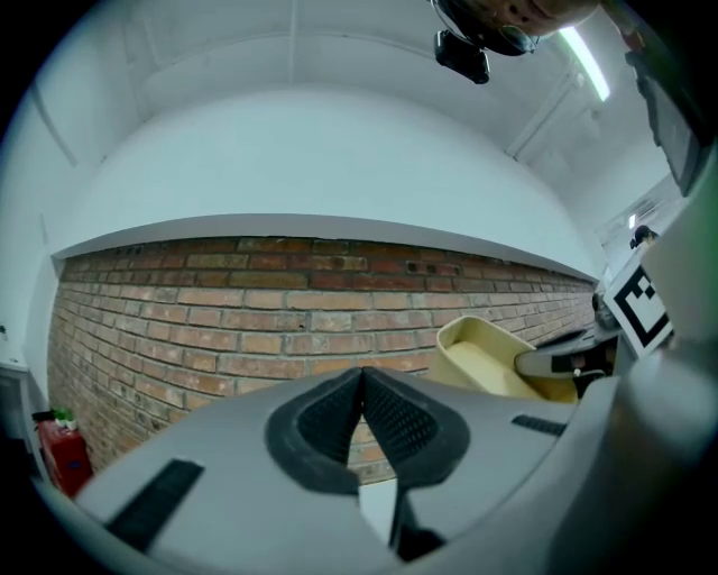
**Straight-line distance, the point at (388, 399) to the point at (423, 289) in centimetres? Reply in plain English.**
The distance of the point at (388, 399) from the point at (423, 289) is about 47.2cm.

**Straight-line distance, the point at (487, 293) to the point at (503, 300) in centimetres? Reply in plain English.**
The distance of the point at (487, 293) from the point at (503, 300) is about 10.0cm.

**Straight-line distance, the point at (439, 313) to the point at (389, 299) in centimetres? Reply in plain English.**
The distance of the point at (439, 313) from the point at (389, 299) is about 16.7cm.

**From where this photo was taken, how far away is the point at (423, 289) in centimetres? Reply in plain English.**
The point at (423, 289) sits 51.2cm from the camera.

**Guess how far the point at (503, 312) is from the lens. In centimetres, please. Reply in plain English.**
The point at (503, 312) lies at roughly 55.3cm from the camera.

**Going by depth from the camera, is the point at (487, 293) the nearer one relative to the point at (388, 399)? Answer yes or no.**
No.

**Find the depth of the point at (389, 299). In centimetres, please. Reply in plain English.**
The distance between the camera and the point at (389, 299) comes out to 47.9cm.

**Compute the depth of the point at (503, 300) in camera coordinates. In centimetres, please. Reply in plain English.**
By my estimate, the point at (503, 300) is 57.4cm from the camera.

